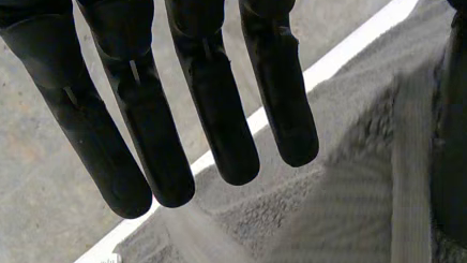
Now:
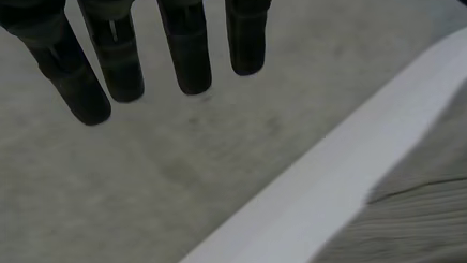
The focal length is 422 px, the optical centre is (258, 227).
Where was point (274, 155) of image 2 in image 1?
[336, 19]
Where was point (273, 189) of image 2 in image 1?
[336, 51]
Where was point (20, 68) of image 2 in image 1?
out of view
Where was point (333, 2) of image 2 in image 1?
out of view
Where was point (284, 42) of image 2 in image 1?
out of view
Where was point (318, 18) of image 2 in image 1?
out of view
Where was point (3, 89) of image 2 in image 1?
out of view
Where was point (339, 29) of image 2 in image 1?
out of view
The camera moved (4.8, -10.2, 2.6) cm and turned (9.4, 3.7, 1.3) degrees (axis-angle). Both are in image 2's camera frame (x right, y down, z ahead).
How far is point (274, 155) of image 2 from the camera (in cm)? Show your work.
In image 1: (336, 19)
Lens distortion: small
Without the rotation = (336, 19) rotated by (-9.4, -3.7, -1.3) degrees = (300, 99)
Disparity in y = 99 - 155 = -56 px
Pixels from centre = 99 - 227 = -128 px
Depth = (focal length * move down - pixels from centre * move ahead) / disparity = (422 * (-10.2) - (-128) * 2.6) / (-56) = (-4304.4 - (-332.8)) / (-56) = -3971.6 / (-56) = 70.9 cm
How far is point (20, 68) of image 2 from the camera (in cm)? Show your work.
In image 1: out of view, so can't triangulate
Estimated depth ≈ 53.0 cm
